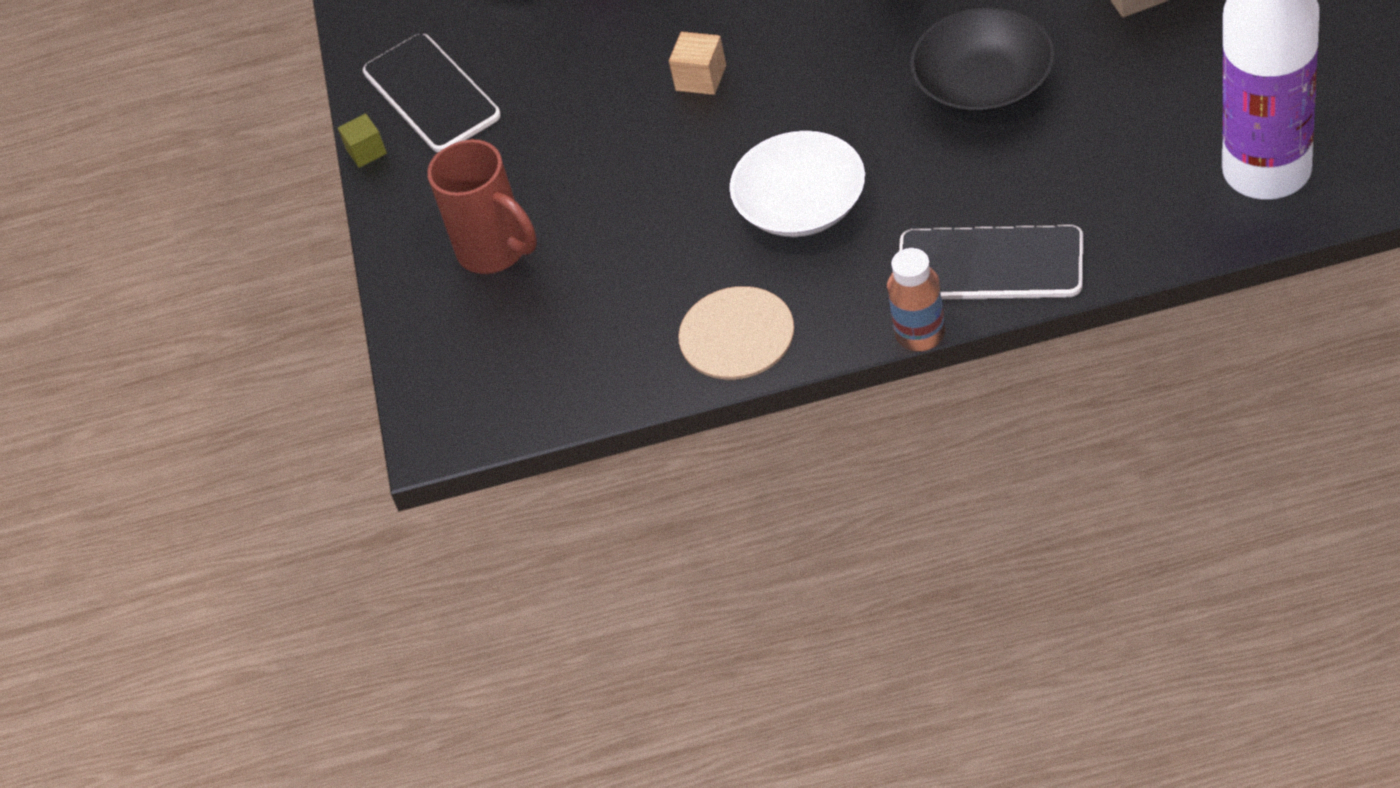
The camera is separated from the bowl at pixel (982, 59) by 2.31 m.
The estimated distance from the spot at (1027, 27) to the block at pixel (362, 140) is 0.63 m.
The distance between the lens and the bottle at pixel (915, 301) is 2.07 m.
The photo places the mug at pixel (479, 207) at a depth of 2.19 m.
The vector from the mug at pixel (479, 207) to the bowl at pixel (982, 59) has a length of 0.49 m.
The photo places the block at pixel (362, 140) at a depth of 2.34 m.
The estimated distance from the bottle at pixel (915, 301) to the spot at (926, 57) is 0.33 m.
The depth of the spot at (926, 57) is 2.31 m.
